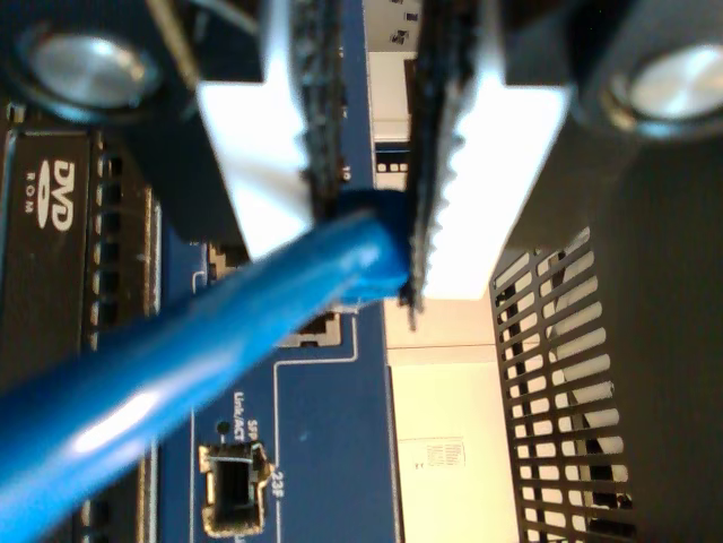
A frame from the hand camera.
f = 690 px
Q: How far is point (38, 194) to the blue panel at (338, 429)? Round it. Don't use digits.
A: three inches
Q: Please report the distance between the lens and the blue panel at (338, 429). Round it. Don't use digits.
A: five inches
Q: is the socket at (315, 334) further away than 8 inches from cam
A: nope
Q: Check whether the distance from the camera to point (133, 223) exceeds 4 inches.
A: yep
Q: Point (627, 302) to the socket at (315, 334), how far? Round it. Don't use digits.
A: ten inches
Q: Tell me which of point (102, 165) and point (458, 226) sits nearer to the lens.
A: point (458, 226)
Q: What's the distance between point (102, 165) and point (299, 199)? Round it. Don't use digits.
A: three inches
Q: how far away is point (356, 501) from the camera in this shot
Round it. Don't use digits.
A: five inches
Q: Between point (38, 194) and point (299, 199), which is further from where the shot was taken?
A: point (38, 194)
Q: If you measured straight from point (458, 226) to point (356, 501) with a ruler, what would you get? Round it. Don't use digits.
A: three inches
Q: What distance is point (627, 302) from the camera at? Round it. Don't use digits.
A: fourteen inches
